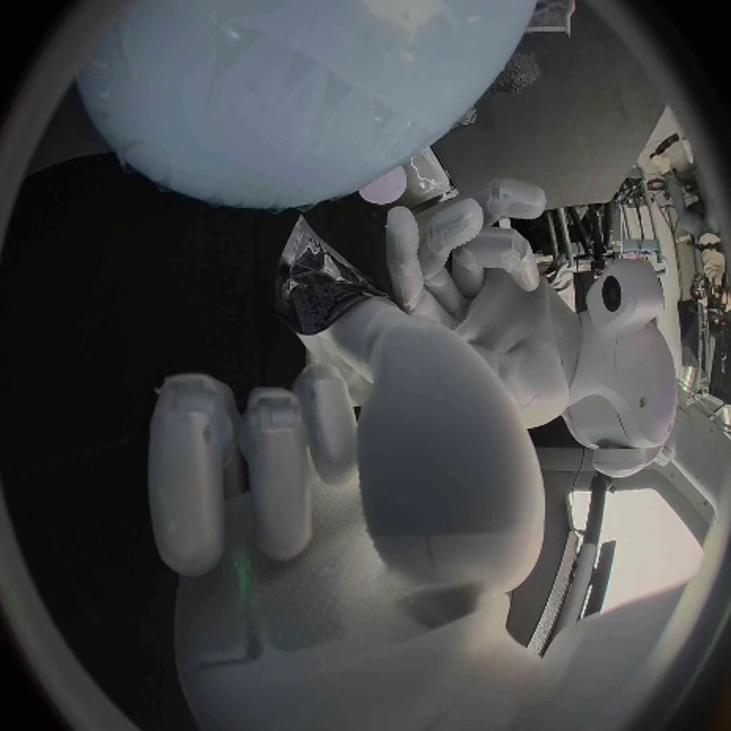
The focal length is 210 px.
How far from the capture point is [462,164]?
0.929 ft

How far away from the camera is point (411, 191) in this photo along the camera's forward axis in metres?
0.327

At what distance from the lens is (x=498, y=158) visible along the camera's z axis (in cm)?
25.5

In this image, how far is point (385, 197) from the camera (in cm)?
32.2

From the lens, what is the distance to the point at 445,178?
28.8 centimetres

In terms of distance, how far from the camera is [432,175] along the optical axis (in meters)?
0.287

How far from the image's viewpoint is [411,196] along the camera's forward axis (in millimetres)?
339
